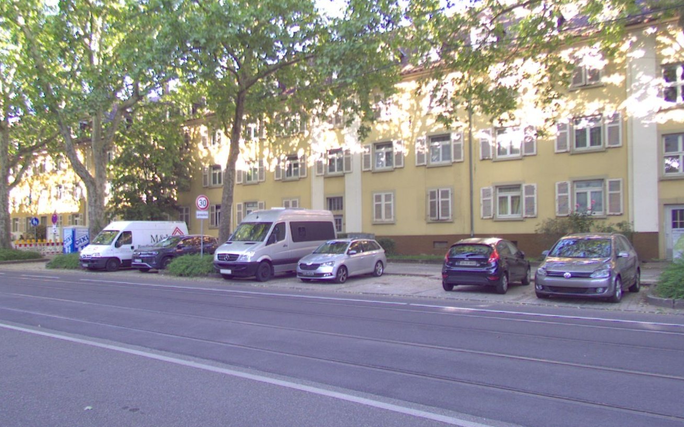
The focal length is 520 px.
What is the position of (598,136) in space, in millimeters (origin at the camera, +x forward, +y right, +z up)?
(25811, 11643, 3434)

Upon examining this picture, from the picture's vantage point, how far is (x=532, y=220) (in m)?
26.6

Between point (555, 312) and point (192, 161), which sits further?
point (192, 161)

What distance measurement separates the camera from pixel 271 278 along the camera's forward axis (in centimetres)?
1869

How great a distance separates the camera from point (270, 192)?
35.2 meters

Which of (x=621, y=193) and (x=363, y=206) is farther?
(x=363, y=206)

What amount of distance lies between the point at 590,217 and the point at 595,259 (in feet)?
43.9

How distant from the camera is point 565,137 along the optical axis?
2598 centimetres

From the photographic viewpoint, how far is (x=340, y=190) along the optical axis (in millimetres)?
32239

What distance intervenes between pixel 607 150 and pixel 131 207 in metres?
28.7

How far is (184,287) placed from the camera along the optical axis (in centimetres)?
1600

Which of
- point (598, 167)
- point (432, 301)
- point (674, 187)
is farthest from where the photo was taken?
point (598, 167)

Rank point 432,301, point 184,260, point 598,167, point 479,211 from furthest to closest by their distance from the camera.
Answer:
point 479,211
point 598,167
point 184,260
point 432,301

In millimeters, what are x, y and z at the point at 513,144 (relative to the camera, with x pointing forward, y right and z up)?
(27697, 8456, 3355)

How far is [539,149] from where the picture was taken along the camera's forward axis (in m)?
26.5

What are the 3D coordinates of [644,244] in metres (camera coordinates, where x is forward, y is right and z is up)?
(24.00, 12.72, -1.31)

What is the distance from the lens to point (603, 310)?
1147cm

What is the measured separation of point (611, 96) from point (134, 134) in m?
29.8

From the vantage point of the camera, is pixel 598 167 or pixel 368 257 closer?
pixel 368 257

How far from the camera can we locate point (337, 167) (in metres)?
33.0

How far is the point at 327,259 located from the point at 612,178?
48.3 ft

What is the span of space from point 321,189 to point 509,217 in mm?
11200

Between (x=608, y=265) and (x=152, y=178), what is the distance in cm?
3371
